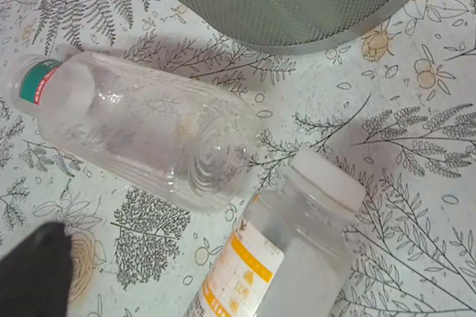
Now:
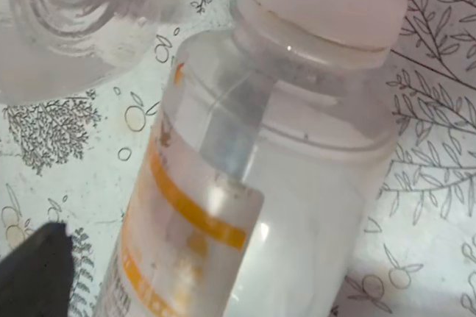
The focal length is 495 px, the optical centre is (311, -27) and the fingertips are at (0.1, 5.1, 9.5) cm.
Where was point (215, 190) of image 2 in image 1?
[263, 249]
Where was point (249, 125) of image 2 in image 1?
[285, 224]
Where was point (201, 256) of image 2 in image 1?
[249, 283]
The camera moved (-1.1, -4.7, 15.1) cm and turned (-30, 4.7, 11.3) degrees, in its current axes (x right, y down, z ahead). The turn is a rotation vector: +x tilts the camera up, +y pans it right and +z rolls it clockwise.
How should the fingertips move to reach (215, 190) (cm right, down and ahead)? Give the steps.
Same point in image 1: (263, 249)
Lens distortion: small, but non-square pixels can throw off triangulation
Depth ≈ 10.1 cm
Right of the camera ≈ -2.0 cm
Down from the camera ≈ 4.1 cm
From the fingertips = (right, down, depth) - fingertips = (-2.0, 4.1, 10.1) - (0.1, 5.1, 9.5) = (-2.1, -1.0, 0.6) cm
If I closed now, would that point be between the fingertips? maybe
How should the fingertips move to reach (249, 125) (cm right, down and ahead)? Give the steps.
Same point in image 1: (285, 224)
Lens distortion: small, but non-square pixels can throw off triangulation
Depth ≈ 10.4 cm
Right of the camera ≈ -1.3 cm
Down from the camera ≈ 3.0 cm
From the fingertips = (right, down, depth) - fingertips = (-1.3, 3.0, 10.4) - (0.1, 5.1, 9.5) = (-1.4, -2.1, 0.9) cm
If I closed now, would that point be between the fingertips? no
